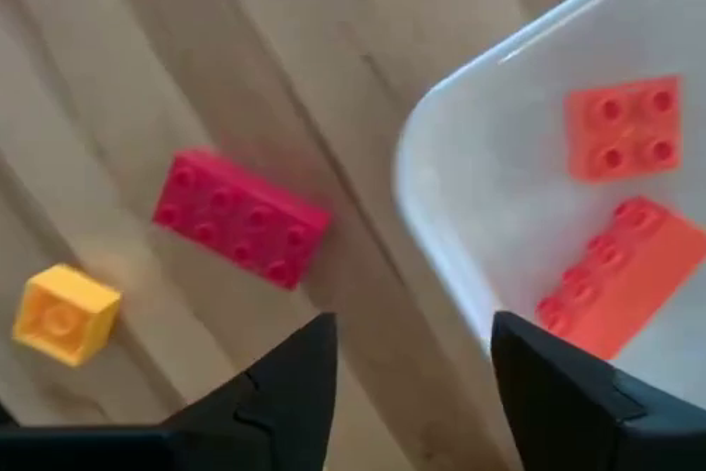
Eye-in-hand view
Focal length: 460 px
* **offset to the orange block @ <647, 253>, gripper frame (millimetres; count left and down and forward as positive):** -83, -1, 52
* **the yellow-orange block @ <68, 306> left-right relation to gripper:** left
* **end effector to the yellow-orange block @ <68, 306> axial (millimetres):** 81
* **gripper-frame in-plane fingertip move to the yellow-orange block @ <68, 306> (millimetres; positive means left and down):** 145, 35
